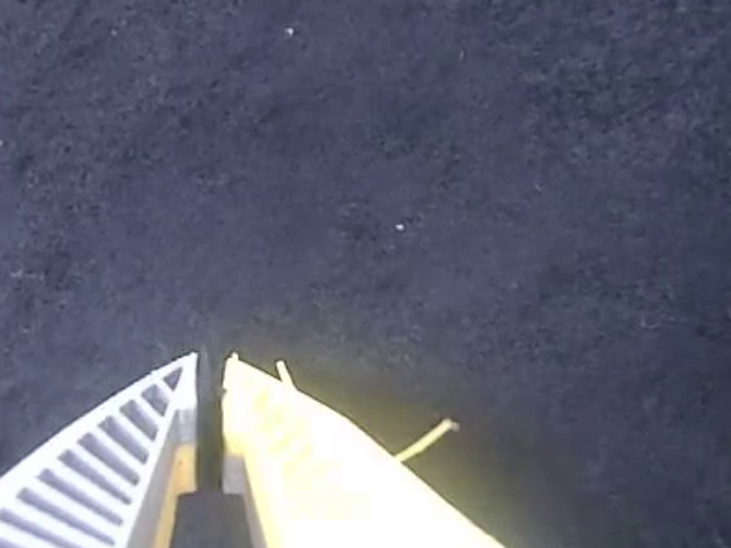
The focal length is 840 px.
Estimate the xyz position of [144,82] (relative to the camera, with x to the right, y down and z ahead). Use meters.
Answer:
(-0.035, -0.031, 0.132)

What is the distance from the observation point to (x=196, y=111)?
132 mm

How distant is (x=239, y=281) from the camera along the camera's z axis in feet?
0.428

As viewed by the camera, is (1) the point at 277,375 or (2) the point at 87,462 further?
(1) the point at 277,375

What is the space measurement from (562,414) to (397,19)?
6.5 cm

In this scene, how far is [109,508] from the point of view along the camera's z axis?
90mm

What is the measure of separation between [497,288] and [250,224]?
0.129 feet

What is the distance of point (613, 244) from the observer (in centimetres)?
13.0

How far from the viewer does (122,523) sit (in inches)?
3.46

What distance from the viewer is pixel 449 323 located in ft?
0.425

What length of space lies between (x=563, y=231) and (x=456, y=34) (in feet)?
0.114

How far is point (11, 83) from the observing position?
5.22 inches

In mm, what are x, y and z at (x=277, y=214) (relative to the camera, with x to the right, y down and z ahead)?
(-14, -9, 131)

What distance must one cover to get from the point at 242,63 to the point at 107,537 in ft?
0.251

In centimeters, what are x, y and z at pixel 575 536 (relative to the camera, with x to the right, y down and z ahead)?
(3.0, 3.8, 12.8)

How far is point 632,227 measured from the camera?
0.130 m

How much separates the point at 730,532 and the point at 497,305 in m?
0.046

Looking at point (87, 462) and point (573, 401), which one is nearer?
point (87, 462)

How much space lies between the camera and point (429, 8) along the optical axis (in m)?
0.132

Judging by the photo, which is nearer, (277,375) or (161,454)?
(161,454)
